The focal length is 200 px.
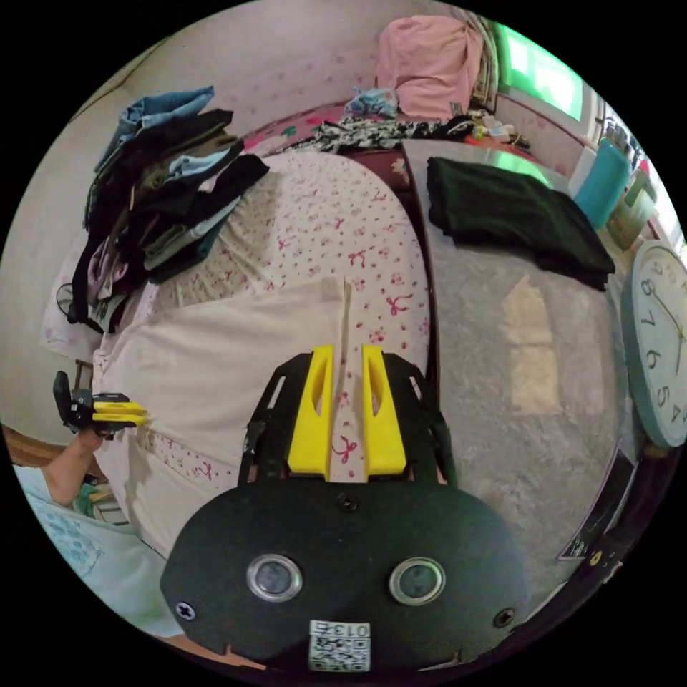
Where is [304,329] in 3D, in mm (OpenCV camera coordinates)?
(-44, -22, 216)

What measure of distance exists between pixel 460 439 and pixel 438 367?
61 mm

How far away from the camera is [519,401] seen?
0.127m

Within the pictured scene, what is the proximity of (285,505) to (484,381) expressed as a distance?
16.3 centimetres

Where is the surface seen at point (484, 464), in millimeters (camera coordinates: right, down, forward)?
(112, 93, 121)

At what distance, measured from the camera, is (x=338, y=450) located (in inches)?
6.85

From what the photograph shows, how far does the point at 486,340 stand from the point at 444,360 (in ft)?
0.143

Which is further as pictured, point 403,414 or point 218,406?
point 218,406

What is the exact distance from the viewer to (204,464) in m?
0.199

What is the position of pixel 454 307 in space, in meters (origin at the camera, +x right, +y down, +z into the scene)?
(0.098, -0.037, 0.161)

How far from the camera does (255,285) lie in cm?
25.3

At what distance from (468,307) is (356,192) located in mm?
254

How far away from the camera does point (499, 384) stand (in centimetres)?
13.5

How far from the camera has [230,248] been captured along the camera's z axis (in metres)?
0.297

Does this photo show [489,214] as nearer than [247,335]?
Yes

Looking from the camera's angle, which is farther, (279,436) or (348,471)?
(348,471)

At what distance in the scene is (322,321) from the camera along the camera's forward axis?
8.39 inches

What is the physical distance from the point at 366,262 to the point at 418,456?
0.695ft

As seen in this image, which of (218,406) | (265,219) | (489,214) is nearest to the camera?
(489,214)

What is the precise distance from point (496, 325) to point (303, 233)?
269mm

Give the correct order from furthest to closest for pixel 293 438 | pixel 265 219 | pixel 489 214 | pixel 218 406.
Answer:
pixel 265 219, pixel 218 406, pixel 489 214, pixel 293 438

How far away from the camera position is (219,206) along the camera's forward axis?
0.945 ft

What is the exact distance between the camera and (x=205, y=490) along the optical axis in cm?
18.7
